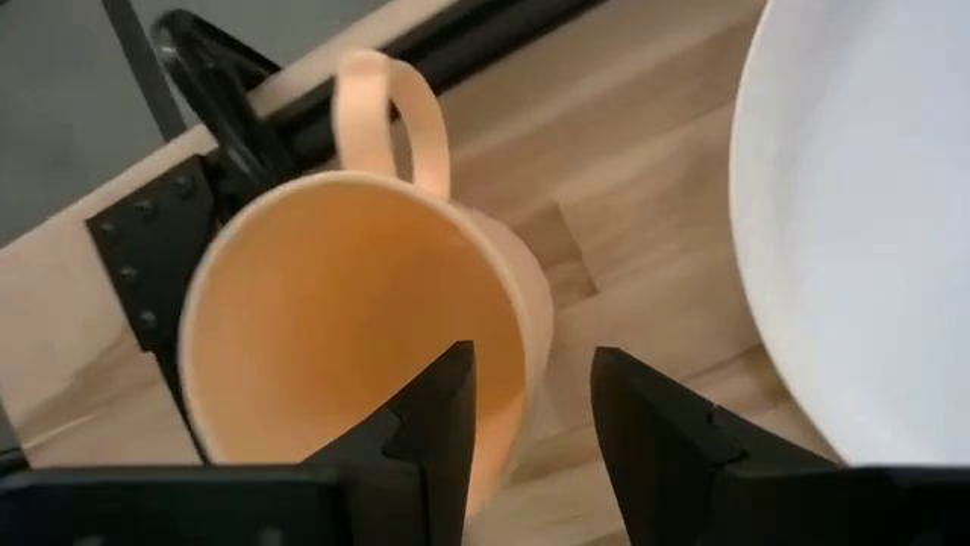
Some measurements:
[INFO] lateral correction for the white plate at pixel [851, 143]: right
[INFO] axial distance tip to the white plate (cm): 9.9
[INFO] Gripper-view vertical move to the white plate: up
